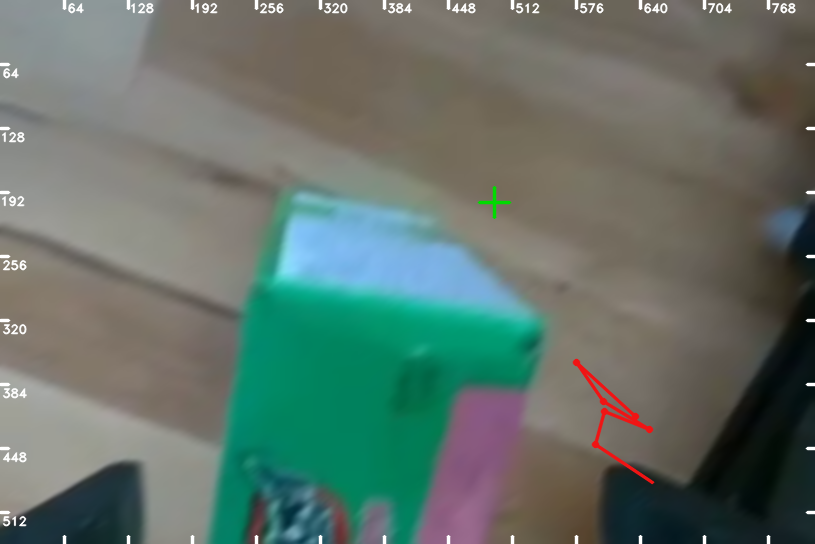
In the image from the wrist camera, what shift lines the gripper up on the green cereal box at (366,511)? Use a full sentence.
Pointing the fingers straight at the green cereal box at (366,511) calls for a shift of 1 millimetre to the left and 5 millimetres down.
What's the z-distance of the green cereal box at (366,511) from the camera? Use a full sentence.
Measured from the camera, the green cereal box at (366,511) is 116 millimetres away.
